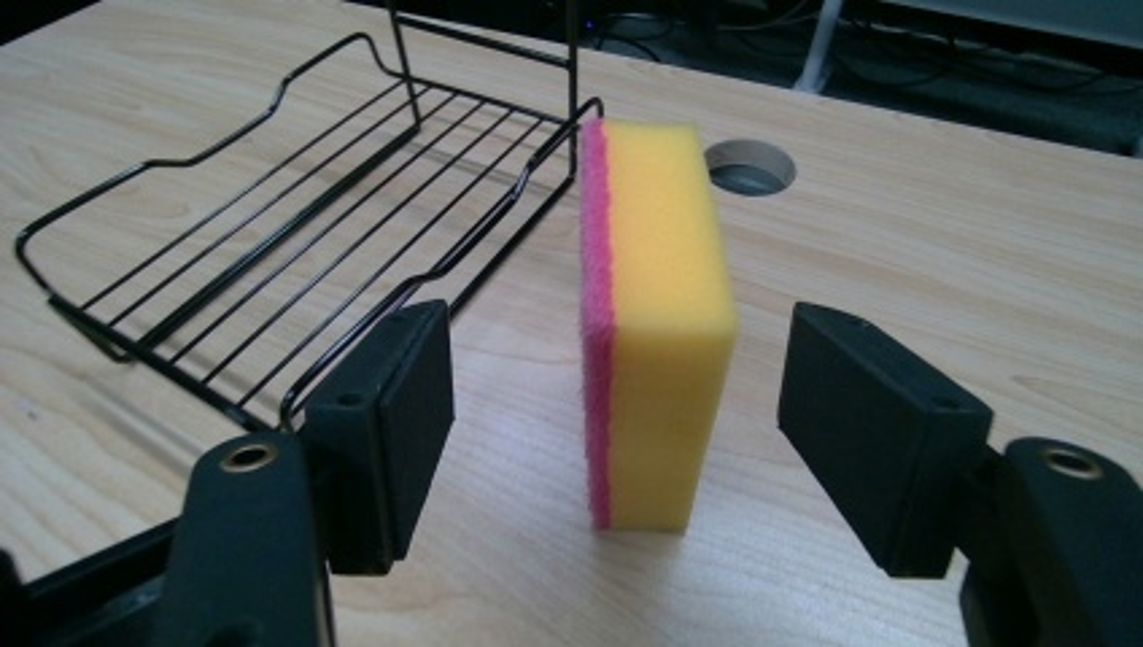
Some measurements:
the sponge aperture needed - 0.029 metres
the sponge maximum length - 0.122 metres
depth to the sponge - 0.113 metres
